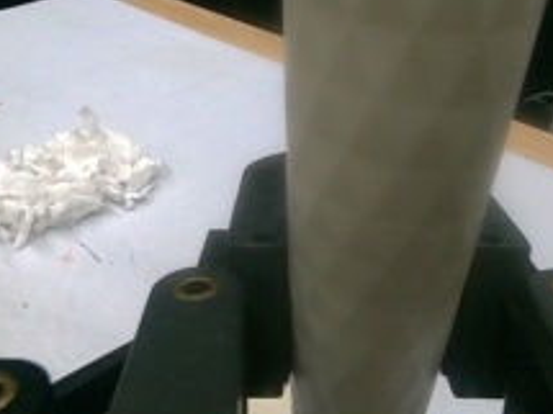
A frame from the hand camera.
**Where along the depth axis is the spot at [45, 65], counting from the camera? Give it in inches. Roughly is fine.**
approx. 20 inches

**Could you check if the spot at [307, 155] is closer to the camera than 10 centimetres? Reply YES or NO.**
YES

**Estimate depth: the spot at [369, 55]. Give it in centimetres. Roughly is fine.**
approx. 5 centimetres

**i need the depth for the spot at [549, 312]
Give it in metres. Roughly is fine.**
approx. 0.07 metres

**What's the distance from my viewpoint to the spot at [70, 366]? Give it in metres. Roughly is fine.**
approx. 0.27 metres

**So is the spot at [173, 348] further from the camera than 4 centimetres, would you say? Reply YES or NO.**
YES

